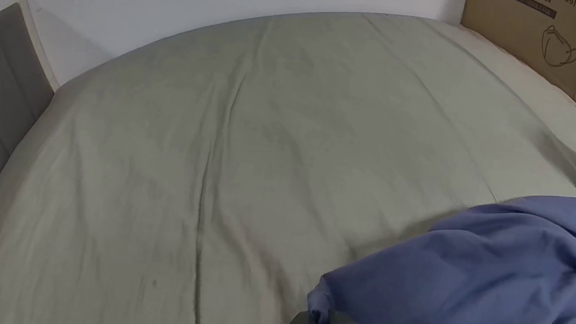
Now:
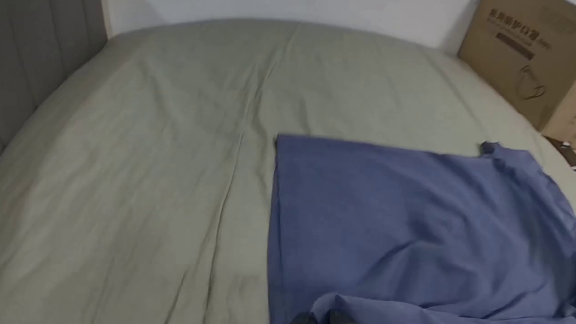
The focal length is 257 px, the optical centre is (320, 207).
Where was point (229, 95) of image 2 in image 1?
[174, 159]
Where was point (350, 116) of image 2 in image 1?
[384, 155]
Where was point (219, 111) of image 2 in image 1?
[159, 199]
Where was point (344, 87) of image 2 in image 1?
[356, 99]
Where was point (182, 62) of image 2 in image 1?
[118, 110]
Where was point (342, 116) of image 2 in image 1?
[371, 160]
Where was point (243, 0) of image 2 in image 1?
[196, 6]
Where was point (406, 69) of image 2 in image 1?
[423, 51]
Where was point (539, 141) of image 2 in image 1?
out of view
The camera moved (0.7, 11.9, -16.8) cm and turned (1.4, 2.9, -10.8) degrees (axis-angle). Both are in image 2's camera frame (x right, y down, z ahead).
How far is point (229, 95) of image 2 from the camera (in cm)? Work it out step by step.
Match in image 1: (174, 159)
Lens distortion: too large to triangulate
Depth by eye ≈ 39.3 cm
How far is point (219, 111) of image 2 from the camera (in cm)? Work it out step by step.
Match in image 1: (159, 199)
Lens distortion: too large to triangulate
Depth by eye ≈ 36.2 cm
